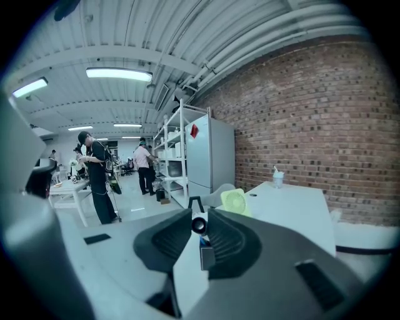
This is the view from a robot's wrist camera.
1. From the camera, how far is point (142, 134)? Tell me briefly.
Depth: 14.6 feet.
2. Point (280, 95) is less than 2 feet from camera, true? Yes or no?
no
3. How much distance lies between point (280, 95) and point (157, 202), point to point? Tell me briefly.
Roughly 9.6 feet in a straight line.
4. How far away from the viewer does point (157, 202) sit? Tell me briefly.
Maybe 6.7 feet.
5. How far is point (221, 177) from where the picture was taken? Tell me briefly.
3.9 feet.
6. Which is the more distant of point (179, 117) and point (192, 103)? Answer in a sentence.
I'd go with point (192, 103).
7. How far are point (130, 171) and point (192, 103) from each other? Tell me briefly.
roughly 17.5 feet
